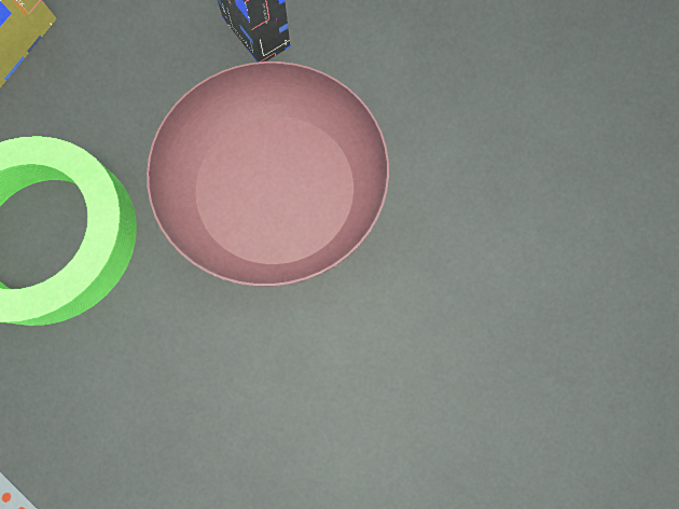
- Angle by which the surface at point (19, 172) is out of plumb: 0°
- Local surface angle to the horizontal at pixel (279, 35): 90°
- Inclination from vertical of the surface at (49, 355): 90°
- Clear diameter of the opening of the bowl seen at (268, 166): 13.5 cm
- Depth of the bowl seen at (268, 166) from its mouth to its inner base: 3.0 cm
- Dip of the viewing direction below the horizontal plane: 76°
